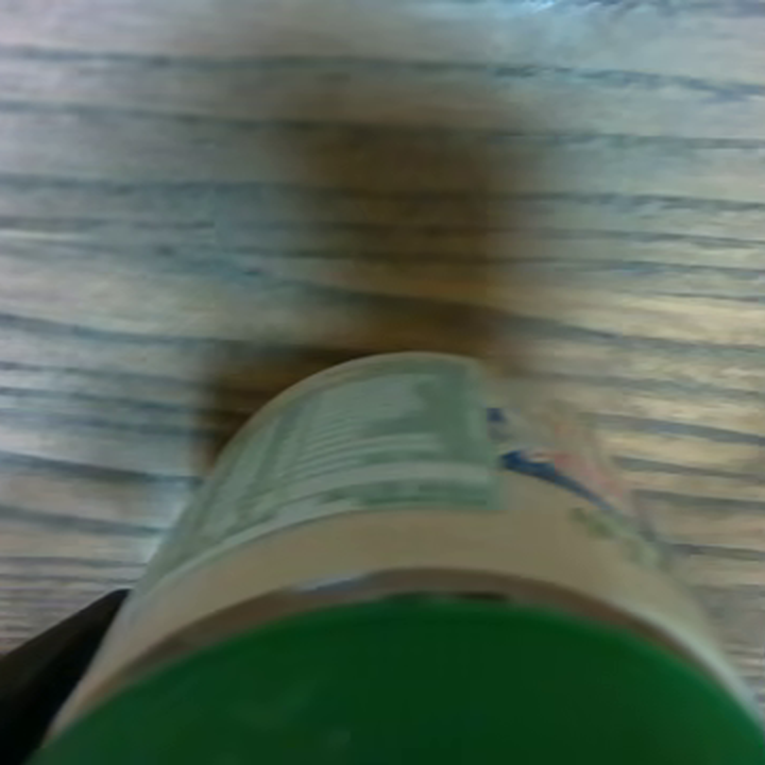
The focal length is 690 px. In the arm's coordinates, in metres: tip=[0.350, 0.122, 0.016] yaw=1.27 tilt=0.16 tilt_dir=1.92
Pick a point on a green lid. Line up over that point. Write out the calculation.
Green lid: at (417, 681)
Spot straight below the gripper: (463, 539)
Gap right in the picture ≈ -0.009 m
Gap up in the picture ≈ 0.026 m, ignoring height (the point only appears below the landing spot because of the viewpoint)
Picture right, in the arm's axes = (cos(yaw), sin(yaw)) = (cos(1.27), sin(1.27)) = (0.296, 0.955)
Picture up, in the arm's axes = (-sin(yaw), cos(yaw)) = (-0.955, 0.296)
Move = gap right · picture right + gap up · picture up = -0.009 · (0.296, 0.955) + 0.026 · (-0.955, 0.296) = (-0.027, -0.001) m
Target = tip + move = (0.350, 0.122) + (-0.027, -0.001) = (0.323, 0.121) m
Distance to move = √((-0.027)² + (-0.001)²) = 0.027 m
Already lined up (within 0.02 m)? 0.027 ≥ 0.02, so no
